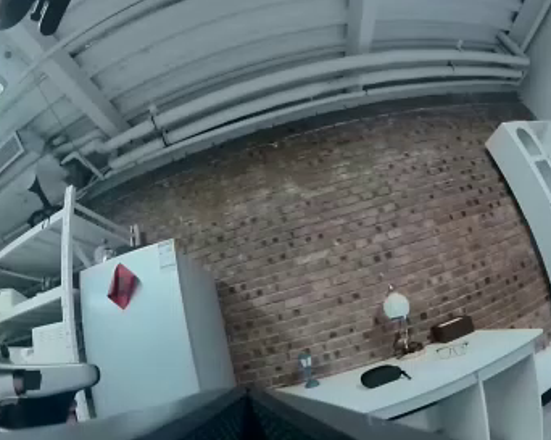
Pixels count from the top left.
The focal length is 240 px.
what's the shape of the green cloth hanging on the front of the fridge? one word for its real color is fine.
red

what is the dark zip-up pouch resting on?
it's on the white desk by the brick wall.

What is the distance between the camera and point 165,353? Roughly is fine.
75 cm

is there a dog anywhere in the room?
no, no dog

closer one? the case near 384,374 / point 248,361
the case near 384,374

Calculate the distance from the case near 384,374 to point 142,157. Roughly is fine.
205 cm

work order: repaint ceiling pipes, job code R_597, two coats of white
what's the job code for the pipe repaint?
R_597

Check which of point 426,373 and point 310,342 is farther from the camera.
point 310,342

